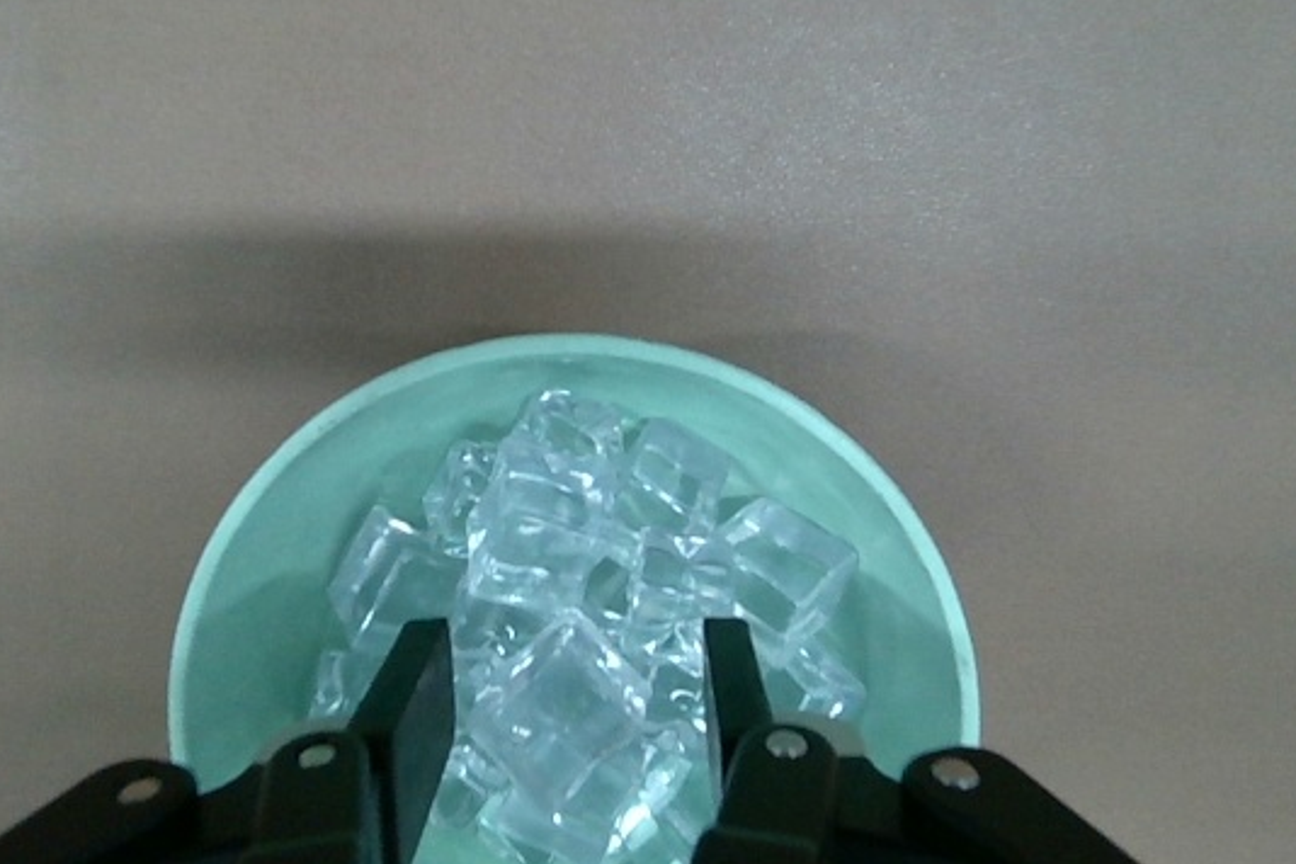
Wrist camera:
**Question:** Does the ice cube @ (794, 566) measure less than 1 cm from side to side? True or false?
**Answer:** false

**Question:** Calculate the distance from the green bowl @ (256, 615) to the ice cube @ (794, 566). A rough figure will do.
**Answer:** around 10 cm

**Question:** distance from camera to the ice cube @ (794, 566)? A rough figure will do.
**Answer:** around 18 cm

